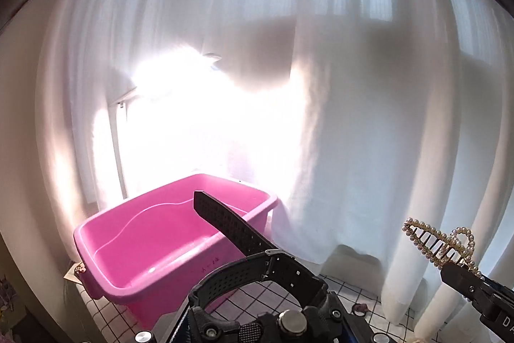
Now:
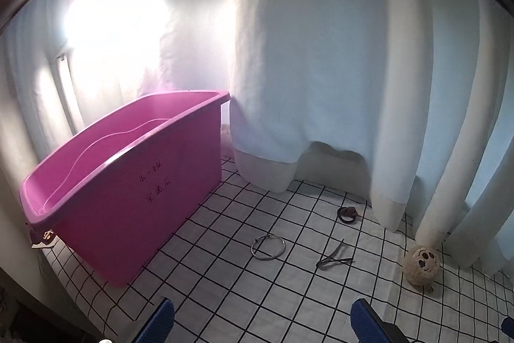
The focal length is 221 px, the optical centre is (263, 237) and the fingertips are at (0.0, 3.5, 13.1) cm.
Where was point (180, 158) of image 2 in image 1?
[232, 254]
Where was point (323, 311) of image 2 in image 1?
out of view
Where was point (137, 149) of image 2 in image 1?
[205, 252]
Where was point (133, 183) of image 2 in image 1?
[195, 273]
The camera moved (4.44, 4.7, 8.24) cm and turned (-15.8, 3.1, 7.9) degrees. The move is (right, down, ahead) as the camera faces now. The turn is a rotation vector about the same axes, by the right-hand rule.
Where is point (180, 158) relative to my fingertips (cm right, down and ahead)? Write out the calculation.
Same point in image 1: (232, 254)
Lens distortion: too large to triangulate
Estimated depth ≈ 29.2 cm
Right of the camera ≈ -12.0 cm
Down from the camera ≈ -11.4 cm
Offset = (right, down, depth) - fingertips = (-12.0, -11.4, 29.2) - (0.0, 3.5, 13.1) = (-12.0, -14.9, 16.1) cm
Is that point where the fingertips would close? no
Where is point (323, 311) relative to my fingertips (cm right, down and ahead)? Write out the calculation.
Same point in image 1: out of view, so can't triangulate
Estimated depth ≈ 27.7 cm
Right of the camera ≈ 8.1 cm
Down from the camera ≈ 10.0 cm
Offset = (right, down, depth) - fingertips = (8.1, 10.0, 27.7) - (0.0, 3.5, 13.1) = (8.1, 6.5, 14.6) cm
Is that point where the fingertips would close? no
